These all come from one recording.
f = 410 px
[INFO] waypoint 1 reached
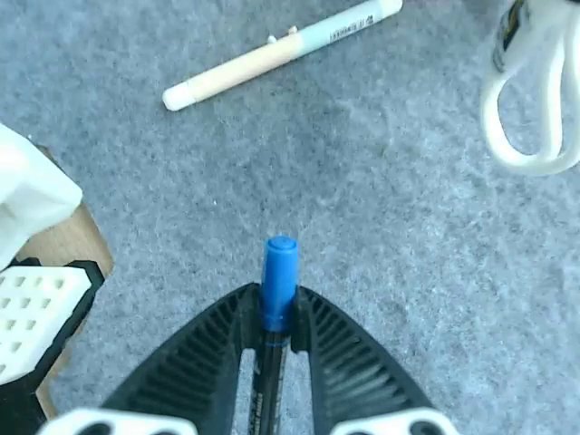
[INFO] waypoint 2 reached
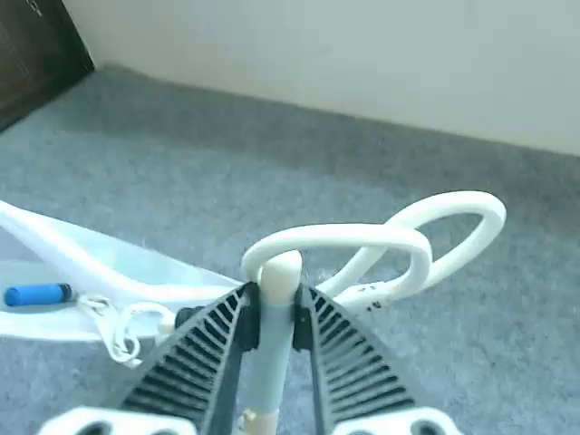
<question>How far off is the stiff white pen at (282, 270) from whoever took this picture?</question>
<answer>12.8 centimetres</answer>
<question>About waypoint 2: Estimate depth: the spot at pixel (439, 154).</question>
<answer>43.9 centimetres</answer>
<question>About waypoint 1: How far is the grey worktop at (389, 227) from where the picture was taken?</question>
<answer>21.3 centimetres</answer>
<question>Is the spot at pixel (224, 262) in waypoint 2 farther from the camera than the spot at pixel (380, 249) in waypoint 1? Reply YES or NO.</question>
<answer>YES</answer>
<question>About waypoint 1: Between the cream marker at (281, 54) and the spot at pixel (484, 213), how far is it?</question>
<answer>13.6 centimetres</answer>
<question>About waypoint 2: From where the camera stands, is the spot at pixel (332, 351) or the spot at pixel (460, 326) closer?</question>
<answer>the spot at pixel (332, 351)</answer>
